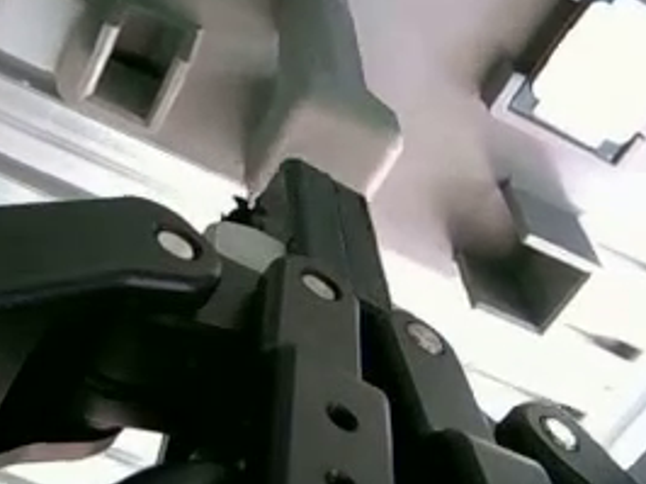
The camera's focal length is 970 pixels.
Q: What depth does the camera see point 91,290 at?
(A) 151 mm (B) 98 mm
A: B
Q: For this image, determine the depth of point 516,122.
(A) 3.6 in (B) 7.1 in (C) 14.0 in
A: C
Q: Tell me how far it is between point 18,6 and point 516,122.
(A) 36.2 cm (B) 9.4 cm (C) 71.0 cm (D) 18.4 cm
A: D
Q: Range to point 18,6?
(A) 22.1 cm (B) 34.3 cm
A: B
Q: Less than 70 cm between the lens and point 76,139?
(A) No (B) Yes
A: B
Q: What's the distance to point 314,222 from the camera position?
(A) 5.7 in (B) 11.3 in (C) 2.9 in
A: A
